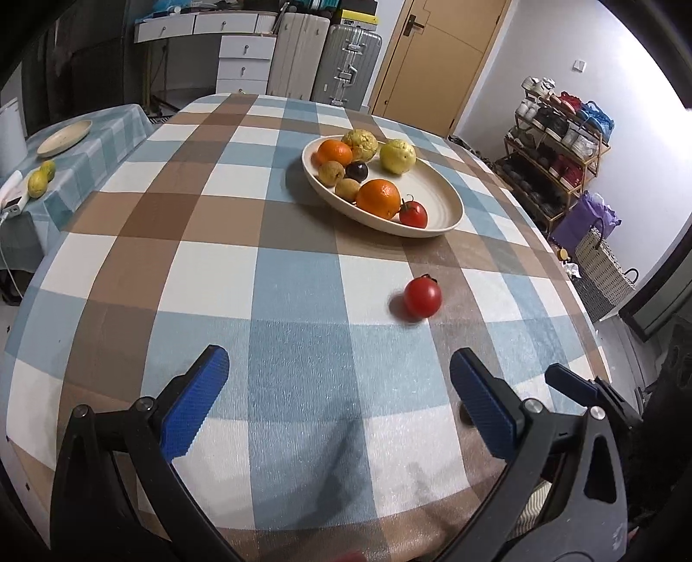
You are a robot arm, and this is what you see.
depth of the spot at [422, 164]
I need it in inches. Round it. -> 14 in
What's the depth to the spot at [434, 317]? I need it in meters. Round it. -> 0.21 m
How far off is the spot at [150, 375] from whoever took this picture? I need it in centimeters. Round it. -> 12 cm
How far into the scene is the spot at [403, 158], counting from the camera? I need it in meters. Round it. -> 0.31 m
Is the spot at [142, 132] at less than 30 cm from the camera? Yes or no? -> No
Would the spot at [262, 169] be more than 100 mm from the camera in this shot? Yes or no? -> Yes
